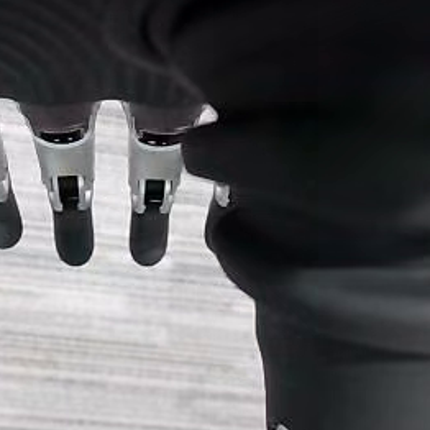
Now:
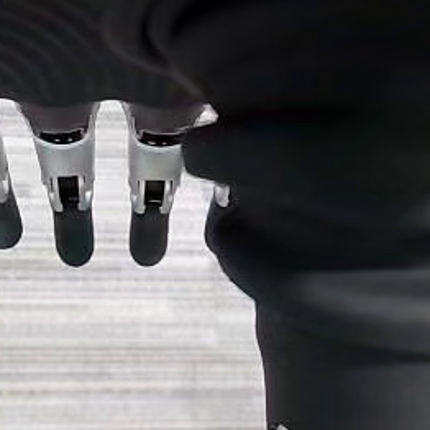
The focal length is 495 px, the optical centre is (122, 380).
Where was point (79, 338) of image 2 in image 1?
[30, 325]
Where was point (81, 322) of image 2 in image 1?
[33, 309]
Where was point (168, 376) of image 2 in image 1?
[113, 370]
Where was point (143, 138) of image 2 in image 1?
on the gripper
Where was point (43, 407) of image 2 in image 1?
out of view
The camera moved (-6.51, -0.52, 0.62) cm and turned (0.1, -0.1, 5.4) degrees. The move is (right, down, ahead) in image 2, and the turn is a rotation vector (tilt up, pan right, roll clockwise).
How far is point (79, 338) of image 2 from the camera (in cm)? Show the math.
In image 1: (30, 325)
Lens distortion: small
Corrected for the turn = (30, 325) rotated by (-0.1, 0.1, -5.4) degrees = (26, 335)
Shift in x = 26 - 79 = -53 px
Pixels from centre = 26 - 122 = -96 px
Depth = (focal length × move right - pixels from centre × move ahead) / shift = (495 × (-6.51) - (-96) × 0.62) / (-53) = (-3222.45 - (-59.52)) / (-53) = -3162.93 / (-53) = 59.7 cm
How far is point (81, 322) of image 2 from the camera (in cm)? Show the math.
In image 1: (33, 309)
Lens distortion: small
Corrected for the turn = (33, 309) rotated by (-0.1, 0.1, -5.4) degrees = (28, 319)
Shift in x = 28 - 81 = -53 px
Pixels from centre = 28 - 122 = -94 px
Depth = (focal length × move right - pixels from centre × move ahead) / shift = (495 × (-6.51) - (-94) × 0.62) / (-53) = (-3222.45 - (-58.28)) / (-53) = -3164.17 / (-53) = 59.7 cm
